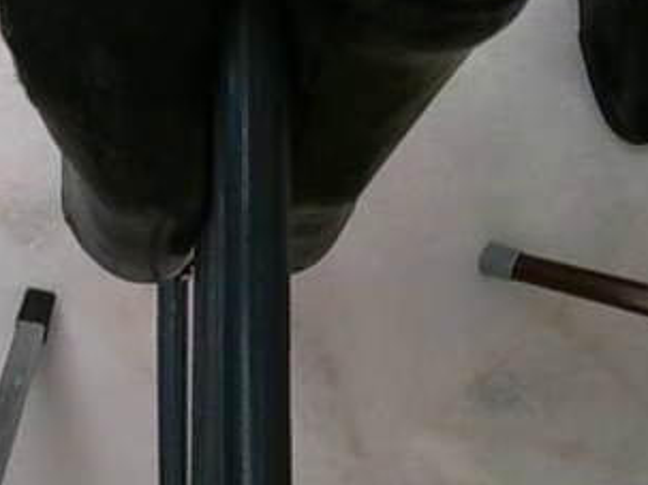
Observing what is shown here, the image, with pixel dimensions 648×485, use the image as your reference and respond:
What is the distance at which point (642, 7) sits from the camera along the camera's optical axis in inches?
25.28

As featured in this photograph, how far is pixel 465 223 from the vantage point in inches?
25.71

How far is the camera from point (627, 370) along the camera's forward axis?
0.68 metres

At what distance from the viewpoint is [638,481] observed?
68.2 centimetres

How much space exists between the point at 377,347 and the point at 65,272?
23.4 cm

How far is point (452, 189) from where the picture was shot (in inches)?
25.62

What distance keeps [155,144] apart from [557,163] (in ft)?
2.05

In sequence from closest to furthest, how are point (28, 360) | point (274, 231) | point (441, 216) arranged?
point (274, 231), point (28, 360), point (441, 216)

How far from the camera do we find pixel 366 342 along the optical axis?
2.104ft

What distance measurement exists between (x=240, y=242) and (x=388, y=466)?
2.006ft

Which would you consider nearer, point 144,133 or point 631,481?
point 144,133

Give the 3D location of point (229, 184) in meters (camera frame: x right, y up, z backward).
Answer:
(-0.007, 0.004, -0.061)

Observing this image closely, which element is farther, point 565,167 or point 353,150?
point 565,167

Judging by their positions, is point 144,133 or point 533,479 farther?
point 533,479

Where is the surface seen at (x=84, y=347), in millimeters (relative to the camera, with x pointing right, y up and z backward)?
(-172, -75, -602)

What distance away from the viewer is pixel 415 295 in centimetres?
64.7

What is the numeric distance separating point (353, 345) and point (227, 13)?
584mm

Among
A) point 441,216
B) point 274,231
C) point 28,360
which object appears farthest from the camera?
point 441,216

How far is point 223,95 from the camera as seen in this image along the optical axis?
0.06 meters

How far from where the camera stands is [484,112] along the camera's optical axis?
65.5cm

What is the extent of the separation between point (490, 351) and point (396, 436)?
0.308 ft

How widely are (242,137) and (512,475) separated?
64.6cm

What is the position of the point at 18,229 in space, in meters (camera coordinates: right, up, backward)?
(-0.217, 0.011, -0.594)
